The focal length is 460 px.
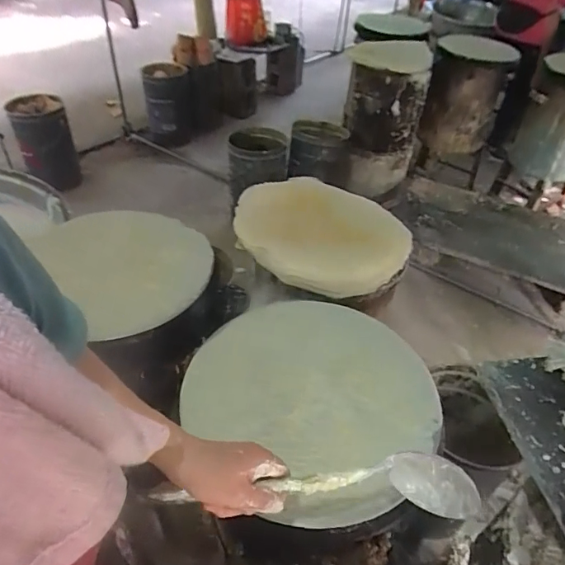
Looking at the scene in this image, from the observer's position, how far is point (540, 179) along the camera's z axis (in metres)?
2.427

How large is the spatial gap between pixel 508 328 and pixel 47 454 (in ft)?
6.946

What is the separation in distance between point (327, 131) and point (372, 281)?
5.236 ft

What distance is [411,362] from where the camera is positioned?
772 mm

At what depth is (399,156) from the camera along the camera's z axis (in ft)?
7.694

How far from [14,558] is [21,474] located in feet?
0.139

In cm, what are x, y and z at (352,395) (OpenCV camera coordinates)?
(10.8, 17.5, 71.5)

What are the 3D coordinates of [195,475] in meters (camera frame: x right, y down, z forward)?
(-0.081, 0.180, 0.431)

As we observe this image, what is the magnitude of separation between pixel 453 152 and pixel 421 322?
114.5 centimetres

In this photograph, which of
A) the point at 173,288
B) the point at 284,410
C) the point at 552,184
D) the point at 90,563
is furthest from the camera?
the point at 552,184

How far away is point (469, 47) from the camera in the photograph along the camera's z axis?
7.039 ft

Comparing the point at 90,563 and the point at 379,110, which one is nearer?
the point at 90,563

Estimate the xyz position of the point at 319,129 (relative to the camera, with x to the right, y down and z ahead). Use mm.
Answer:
(193, -797, 2412)

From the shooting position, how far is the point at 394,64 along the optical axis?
7.808ft

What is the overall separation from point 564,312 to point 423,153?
1.205 metres

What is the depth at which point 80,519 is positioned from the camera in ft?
0.787

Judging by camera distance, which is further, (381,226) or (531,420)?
(381,226)

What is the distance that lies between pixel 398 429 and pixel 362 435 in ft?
0.187

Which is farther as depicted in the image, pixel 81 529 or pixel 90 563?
pixel 90 563

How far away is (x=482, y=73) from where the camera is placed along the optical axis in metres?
2.149

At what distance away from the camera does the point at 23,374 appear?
217mm

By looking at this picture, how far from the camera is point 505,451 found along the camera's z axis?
51.23 inches

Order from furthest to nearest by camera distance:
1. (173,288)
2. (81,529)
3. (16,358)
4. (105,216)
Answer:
(105,216)
(173,288)
(81,529)
(16,358)
